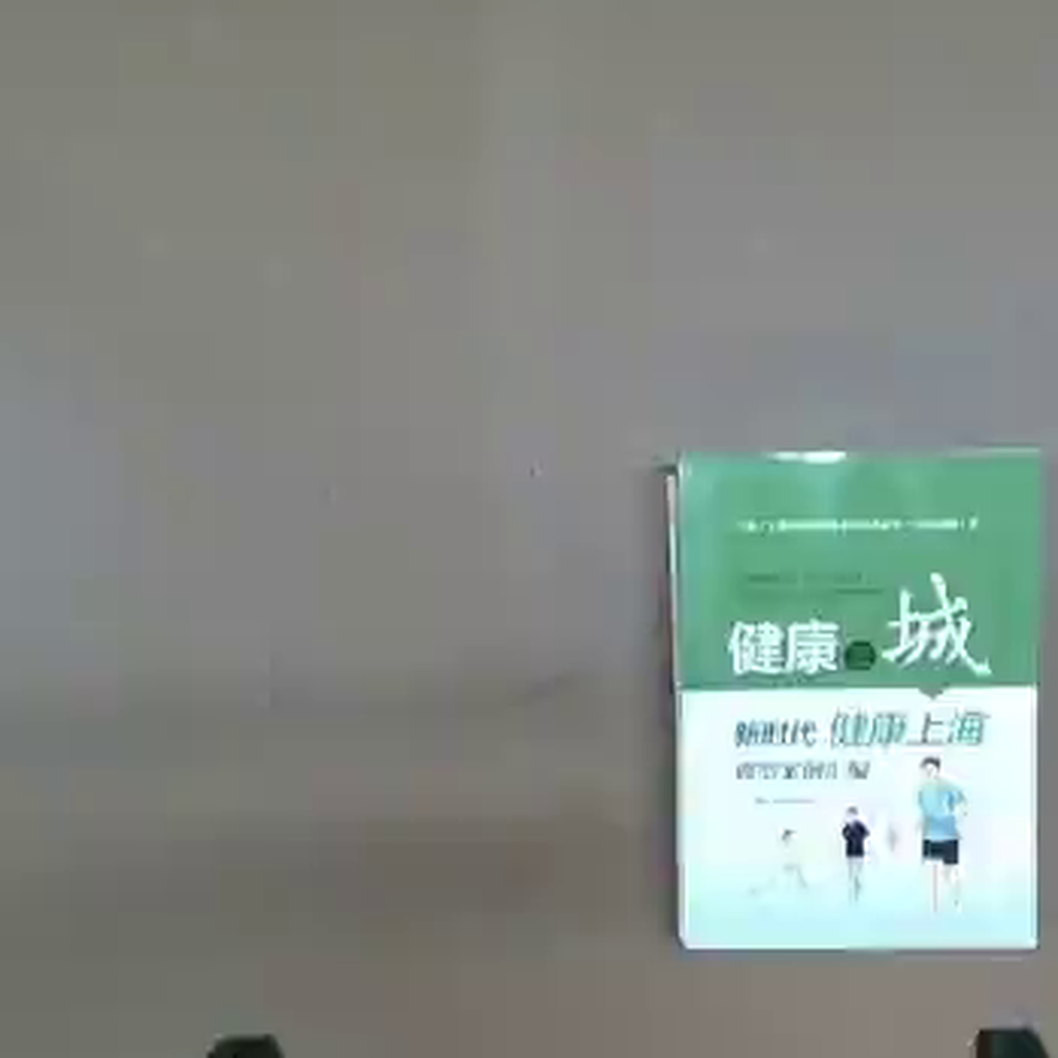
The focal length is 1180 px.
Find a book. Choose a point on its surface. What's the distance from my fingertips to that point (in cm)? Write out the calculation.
Where the fingertips would meet: pixel (639, 1038), depth: about 15.6 cm
Book: pixel (859, 592), depth: about 56.3 cm
Ahead = object depth - fingertip depth = 56.3 - 15.6 = 40.7 cm
Right of the fingertips: about 8.3 cm
Down from the fingertips: about -7.1 cm
Total distance = sqrt(ahead^2 + right^2 + down^2) = sqrt(40.7^2 + 8.3^2 + (-7.1)^2) = 42.1 cm
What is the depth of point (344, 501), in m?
0.596
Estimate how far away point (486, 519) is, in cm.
59.8
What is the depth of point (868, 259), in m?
0.594
